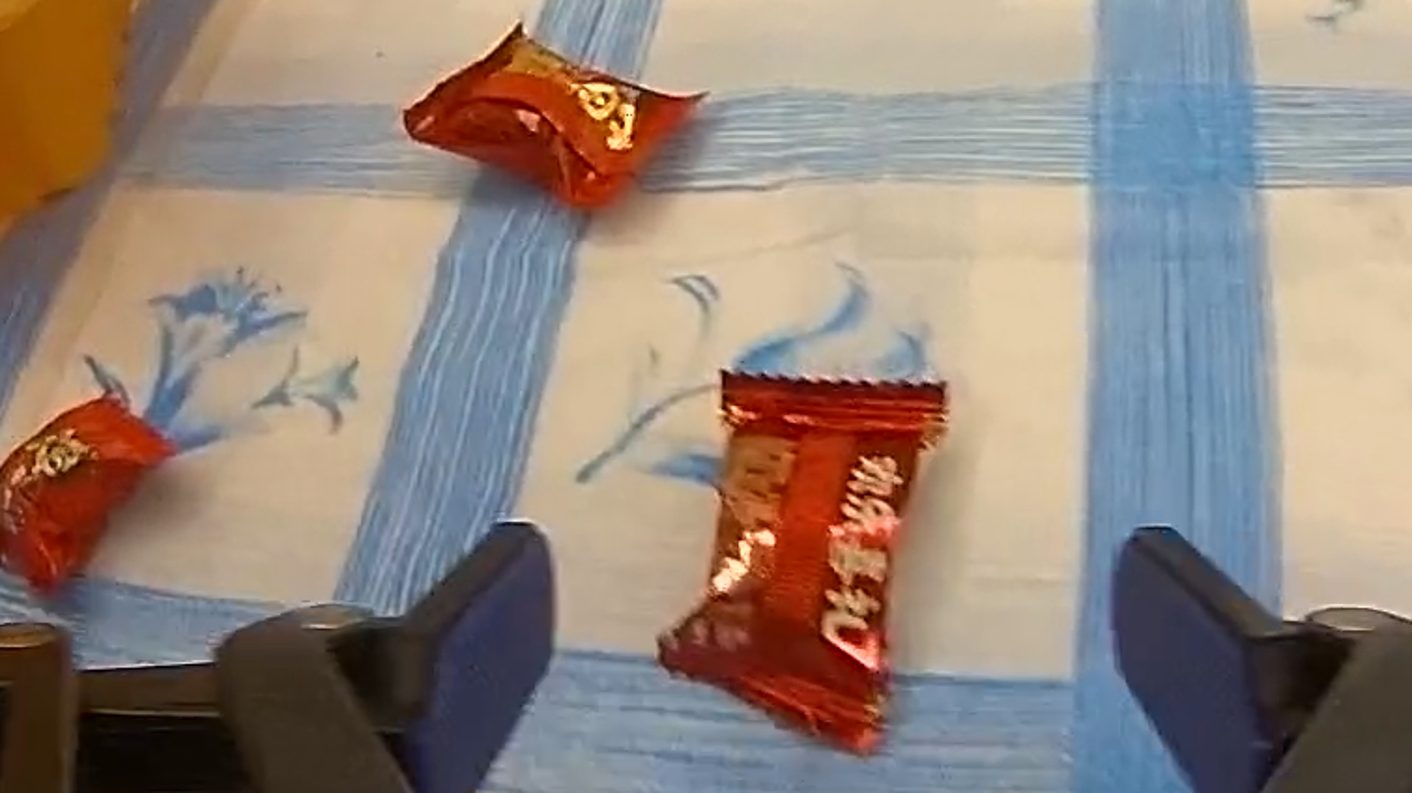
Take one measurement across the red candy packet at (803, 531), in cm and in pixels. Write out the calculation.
Real size: about 5.0 cm
Endpoints: (766, 714), (834, 380)
Size in the image = sqrt((834 - 766)^2 + (714 - 380)^2) = 341 px
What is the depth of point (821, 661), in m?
0.18
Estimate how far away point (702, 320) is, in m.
0.23
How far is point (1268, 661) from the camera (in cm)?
9.2
